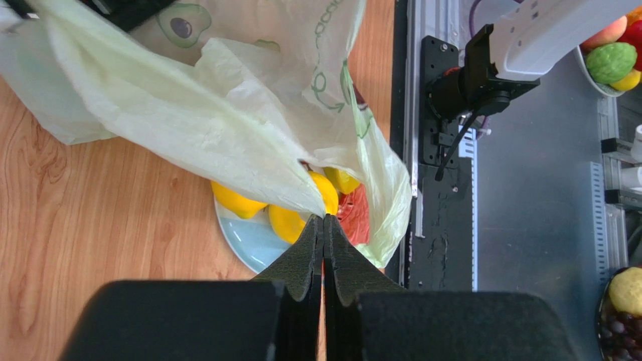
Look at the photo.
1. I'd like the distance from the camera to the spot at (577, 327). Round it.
58 cm
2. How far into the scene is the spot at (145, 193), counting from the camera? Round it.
31 cm
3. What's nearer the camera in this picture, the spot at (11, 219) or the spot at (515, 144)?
The spot at (11, 219)
